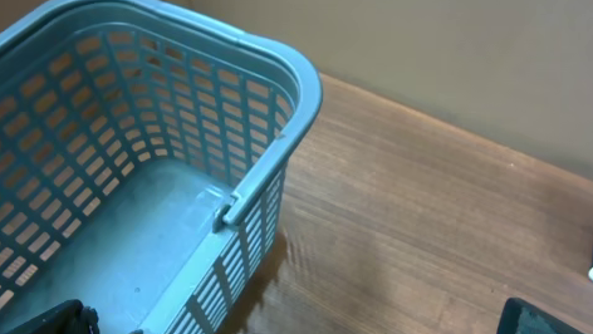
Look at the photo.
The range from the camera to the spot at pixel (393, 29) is 0.631 metres.
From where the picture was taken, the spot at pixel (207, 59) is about 0.410 metres away.
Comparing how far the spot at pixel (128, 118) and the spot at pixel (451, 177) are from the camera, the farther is the spot at pixel (451, 177).
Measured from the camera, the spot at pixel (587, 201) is 0.603 metres away.
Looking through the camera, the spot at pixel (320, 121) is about 0.698 metres away.
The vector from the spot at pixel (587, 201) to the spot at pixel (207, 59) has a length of 0.580 metres.
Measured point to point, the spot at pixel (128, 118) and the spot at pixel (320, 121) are 0.311 metres apart.
